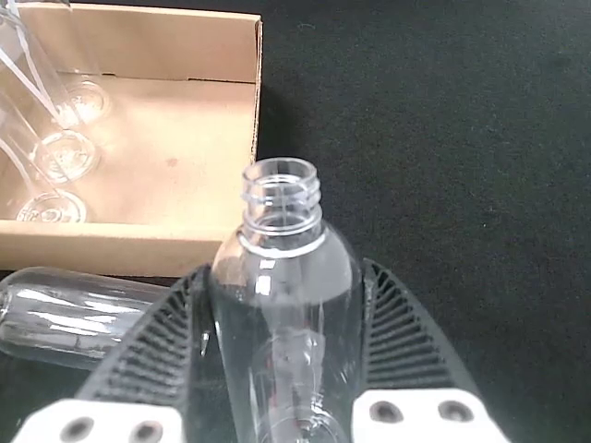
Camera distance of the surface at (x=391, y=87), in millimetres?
295mm

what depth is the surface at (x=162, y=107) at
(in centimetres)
28.0cm

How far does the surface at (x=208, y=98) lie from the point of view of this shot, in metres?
0.284m

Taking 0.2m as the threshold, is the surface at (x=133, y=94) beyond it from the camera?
yes

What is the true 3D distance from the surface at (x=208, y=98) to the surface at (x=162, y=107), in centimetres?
3.1cm

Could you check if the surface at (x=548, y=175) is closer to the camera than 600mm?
yes

